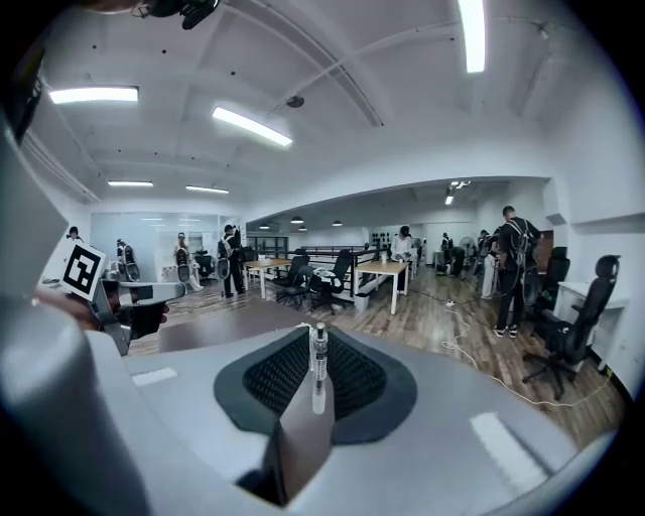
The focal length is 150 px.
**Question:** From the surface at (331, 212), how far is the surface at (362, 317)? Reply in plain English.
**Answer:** The distance of the surface at (331, 212) from the surface at (362, 317) is about 3.81 m.

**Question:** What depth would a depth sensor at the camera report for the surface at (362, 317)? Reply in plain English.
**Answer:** Measured from the camera, the surface at (362, 317) is 2.36 m away.

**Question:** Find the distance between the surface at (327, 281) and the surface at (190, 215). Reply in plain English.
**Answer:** Taking depth into account, the surface at (327, 281) and the surface at (190, 215) are 5.12 m apart.

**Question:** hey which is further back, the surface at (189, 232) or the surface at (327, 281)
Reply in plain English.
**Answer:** Between the surface at (327, 281) and the surface at (189, 232), the one that lies farther from the camera is the surface at (189, 232).

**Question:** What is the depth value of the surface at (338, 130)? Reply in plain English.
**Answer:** From the lens, the surface at (338, 130) is about 2.78 m away.

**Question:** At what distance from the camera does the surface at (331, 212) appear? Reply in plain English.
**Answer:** The surface at (331, 212) is at a depth of 5.20 m.

